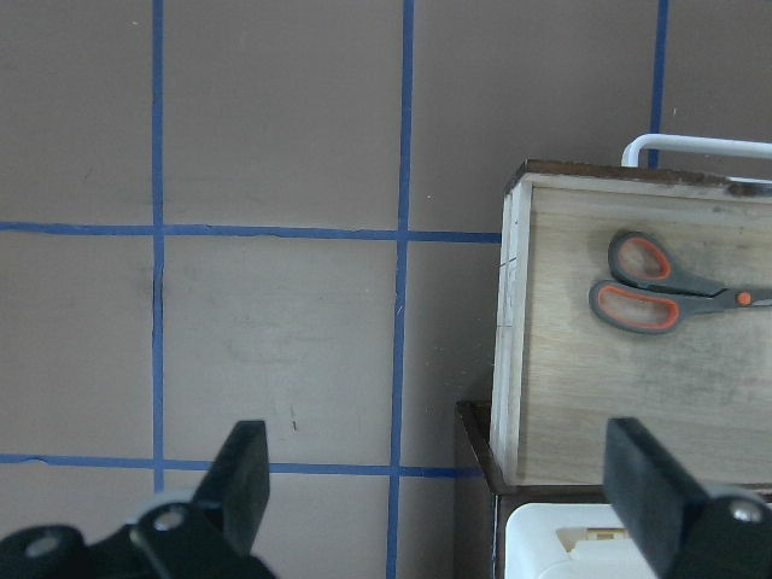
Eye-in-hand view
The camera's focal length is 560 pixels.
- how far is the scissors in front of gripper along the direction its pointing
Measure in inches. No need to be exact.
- 11 inches
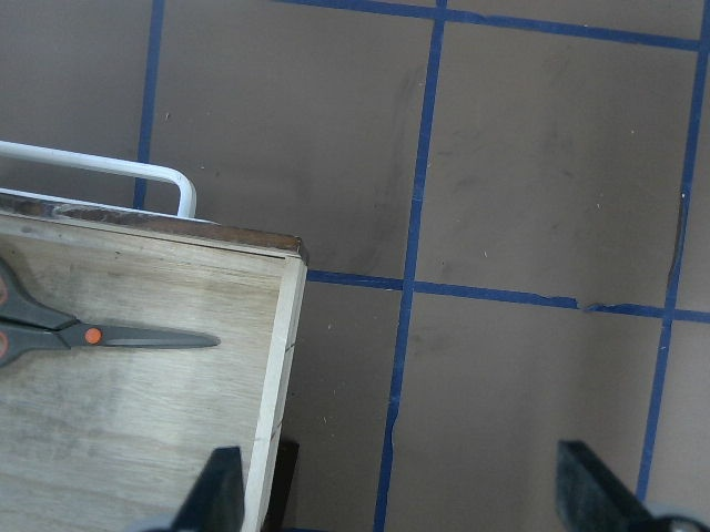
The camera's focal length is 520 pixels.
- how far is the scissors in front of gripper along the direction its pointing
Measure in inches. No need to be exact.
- 7 inches
